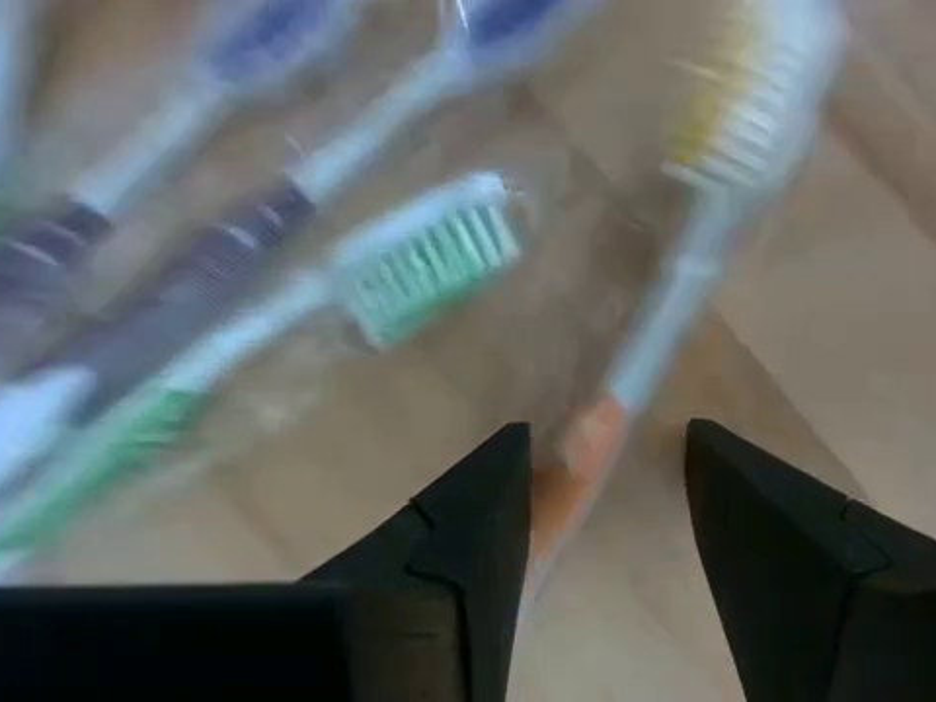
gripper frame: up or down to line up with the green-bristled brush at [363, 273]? Up.
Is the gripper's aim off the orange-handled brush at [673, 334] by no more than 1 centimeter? No.
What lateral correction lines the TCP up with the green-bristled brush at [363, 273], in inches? 1.7 inches left.
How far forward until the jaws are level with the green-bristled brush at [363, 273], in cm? 0.6 centimeters.
